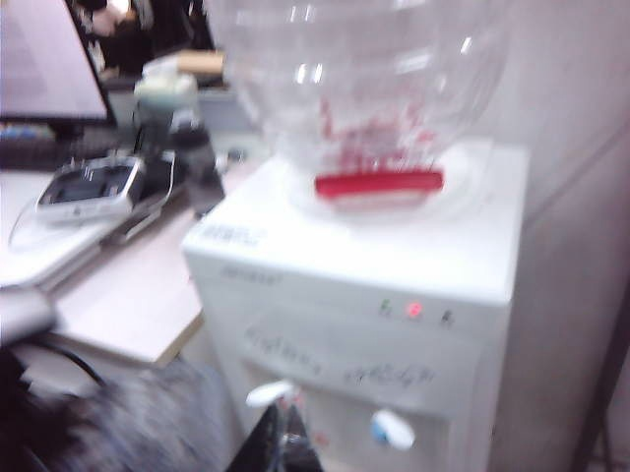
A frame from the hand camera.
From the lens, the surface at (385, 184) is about 37 centimetres away.
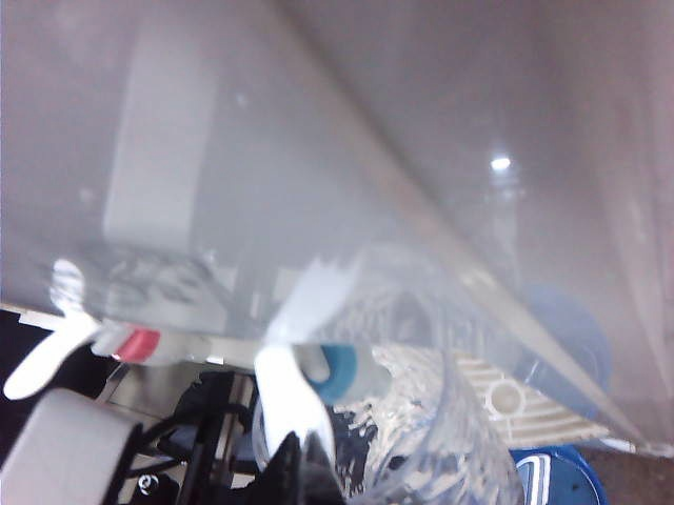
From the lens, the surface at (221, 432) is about 20 centimetres away.
